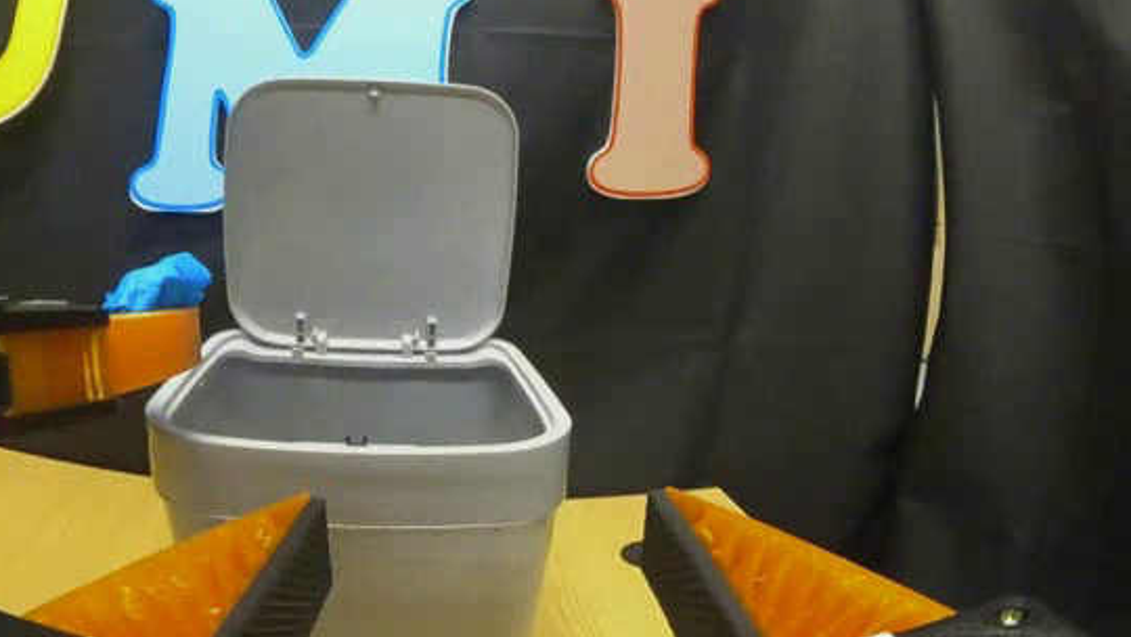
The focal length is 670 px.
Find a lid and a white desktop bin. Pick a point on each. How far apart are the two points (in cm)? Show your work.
Lid: pixel (369, 162), depth ≈ 42.4 cm
White desktop bin: pixel (361, 397), depth ≈ 44.7 cm
Offset across the image ≈ 18.3 cm
Depth offset = 44.7 - 42.4 = 2.3 cm
Straight-line distance = sqrt(offset across the image^2 + depth offset^2) = sqrt(18.3^2 + 2.3^2) = 18.4 cm
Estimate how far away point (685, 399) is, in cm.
77.3
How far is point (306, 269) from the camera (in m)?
0.433
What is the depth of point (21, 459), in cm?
63.8
